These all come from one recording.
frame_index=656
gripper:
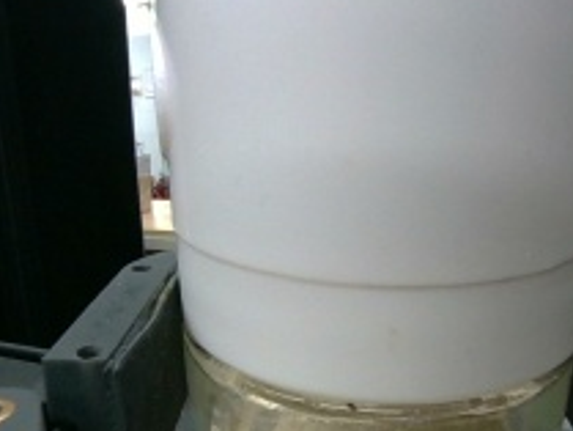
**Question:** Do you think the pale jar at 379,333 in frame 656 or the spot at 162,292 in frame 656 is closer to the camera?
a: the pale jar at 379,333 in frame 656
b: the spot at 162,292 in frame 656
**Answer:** a

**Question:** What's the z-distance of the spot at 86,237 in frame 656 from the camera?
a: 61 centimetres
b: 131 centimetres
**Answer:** b

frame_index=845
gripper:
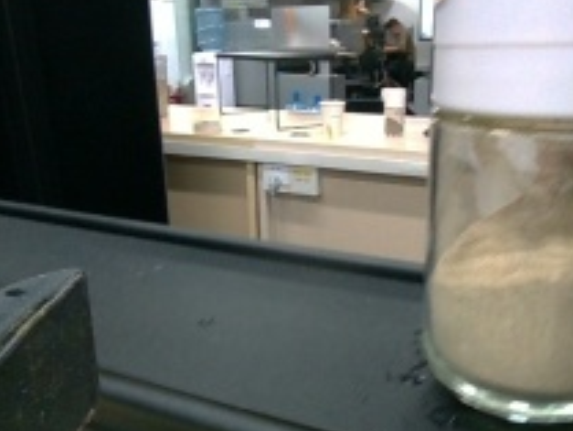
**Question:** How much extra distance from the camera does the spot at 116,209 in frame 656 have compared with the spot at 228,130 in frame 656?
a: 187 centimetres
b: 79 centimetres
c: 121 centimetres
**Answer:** c

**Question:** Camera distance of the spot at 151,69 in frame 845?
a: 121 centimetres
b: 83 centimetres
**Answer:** a

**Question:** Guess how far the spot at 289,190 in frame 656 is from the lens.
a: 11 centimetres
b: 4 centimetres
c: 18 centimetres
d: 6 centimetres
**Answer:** d

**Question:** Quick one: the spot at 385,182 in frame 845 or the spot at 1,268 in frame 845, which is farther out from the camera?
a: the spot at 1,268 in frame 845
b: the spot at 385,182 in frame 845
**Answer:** b

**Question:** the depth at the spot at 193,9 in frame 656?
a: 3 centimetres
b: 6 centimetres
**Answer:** b

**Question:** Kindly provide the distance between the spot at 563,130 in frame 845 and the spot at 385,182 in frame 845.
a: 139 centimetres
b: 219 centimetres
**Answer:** a

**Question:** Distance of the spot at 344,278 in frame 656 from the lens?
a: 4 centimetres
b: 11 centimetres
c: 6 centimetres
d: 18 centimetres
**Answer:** c

